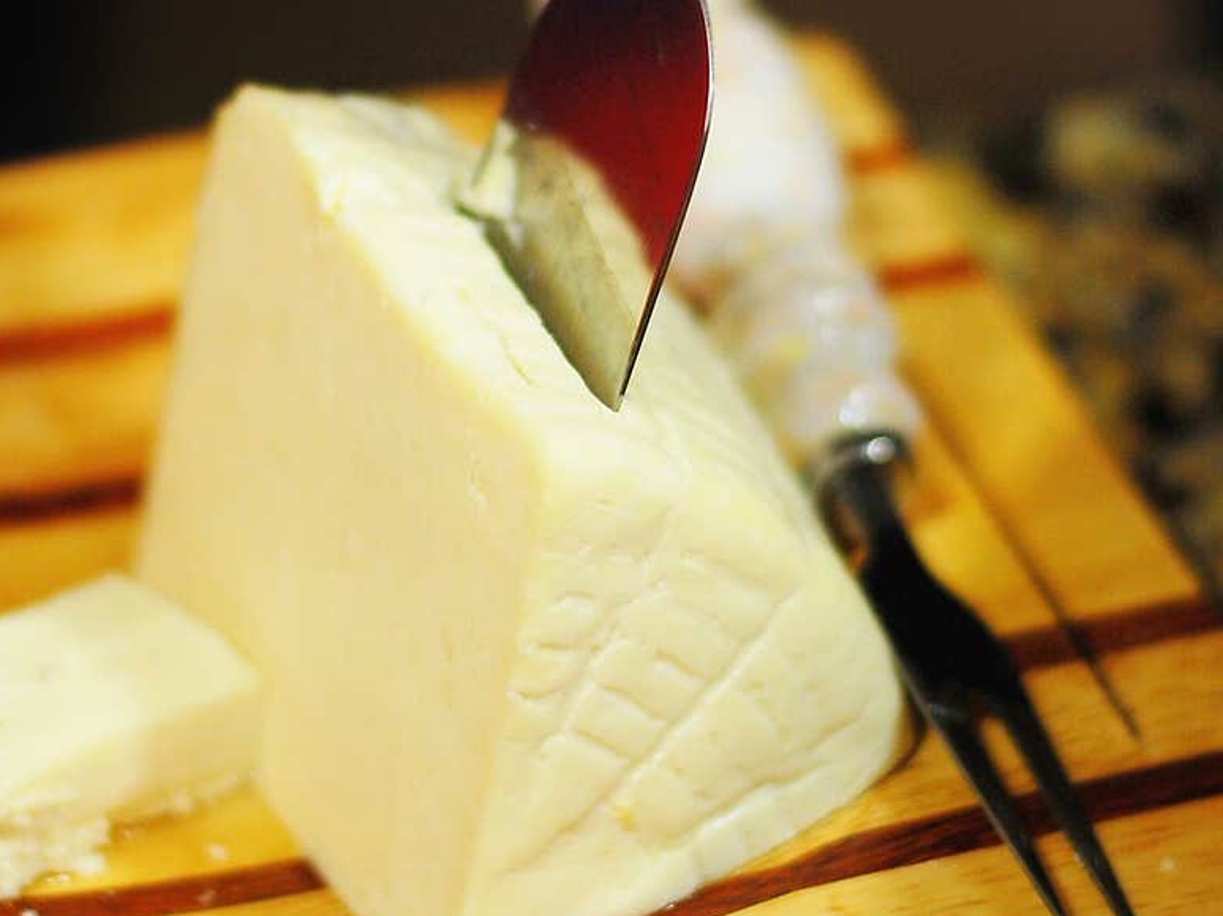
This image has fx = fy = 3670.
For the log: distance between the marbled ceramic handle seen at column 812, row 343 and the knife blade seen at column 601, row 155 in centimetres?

7.1 cm

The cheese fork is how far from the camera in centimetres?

46.4 cm

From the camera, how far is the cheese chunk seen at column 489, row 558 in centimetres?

41.7 cm

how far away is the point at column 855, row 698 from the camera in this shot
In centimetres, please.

45.0 cm

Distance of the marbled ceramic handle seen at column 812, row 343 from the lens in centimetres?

49.6 cm

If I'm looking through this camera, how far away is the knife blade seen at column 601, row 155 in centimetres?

43.5 cm

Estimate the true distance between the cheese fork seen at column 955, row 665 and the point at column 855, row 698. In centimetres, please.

2.0 cm

